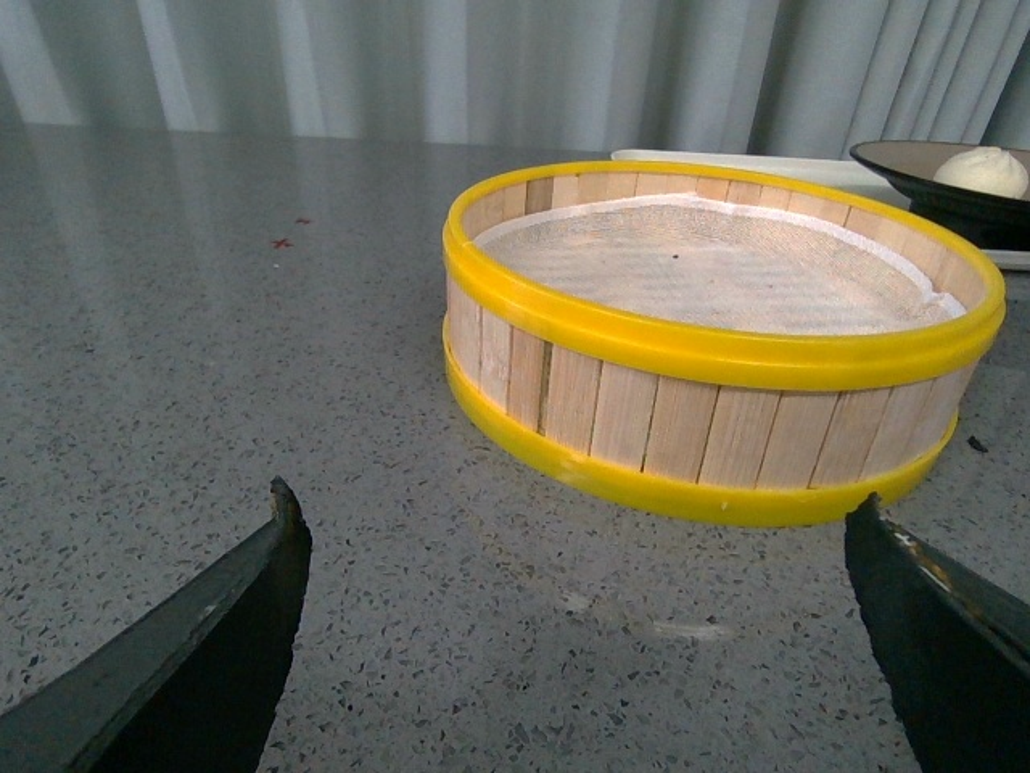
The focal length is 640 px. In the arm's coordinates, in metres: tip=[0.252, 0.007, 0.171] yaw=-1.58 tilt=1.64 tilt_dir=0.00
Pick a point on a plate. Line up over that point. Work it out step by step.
Plate: at (992, 213)
Going straight down, the gripper lands: below the image
Offset right in the image ≈ 0.287 m
Offset up in the image ≈ 0.322 m
Image right, in the arm's axes = (cos(yaw), sin(yaw)) = (cos(-1.58), sin(-1.58)) = (-0.009, -1.000)
Image up, in the arm's axes = (-sin(yaw), cos(yaw)) = (1.000, -0.009)
Move = offset right × image right + offset up × image up = 0.287 × (-0.009, -1.000) + 0.322 × (1.000, -0.009) = (0.319, -0.290) m
Goal = tip + move = (0.252, 0.007) + (0.319, -0.290) = (0.571, -0.283) m
Distance to move = √(0.319² + (-0.290)²) = 0.431 m
Lined up before moving (within 0.02 m)? 0.431 ≥ 0.02, so no
